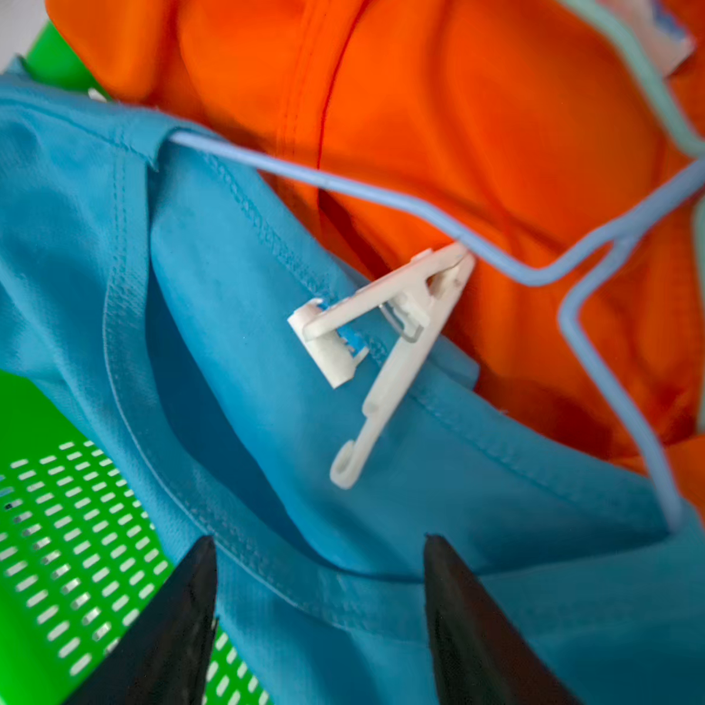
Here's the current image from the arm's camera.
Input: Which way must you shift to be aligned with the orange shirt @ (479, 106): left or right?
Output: Right
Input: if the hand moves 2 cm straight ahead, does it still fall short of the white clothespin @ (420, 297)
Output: Yes
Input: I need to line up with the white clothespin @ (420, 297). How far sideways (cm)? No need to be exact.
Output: Right by 3 cm
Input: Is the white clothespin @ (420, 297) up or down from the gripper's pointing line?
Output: Up
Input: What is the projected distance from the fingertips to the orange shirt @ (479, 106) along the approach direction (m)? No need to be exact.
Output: 0.06 m
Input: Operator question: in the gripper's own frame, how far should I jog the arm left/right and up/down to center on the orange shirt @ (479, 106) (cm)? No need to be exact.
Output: Right by 4 cm, up by 9 cm
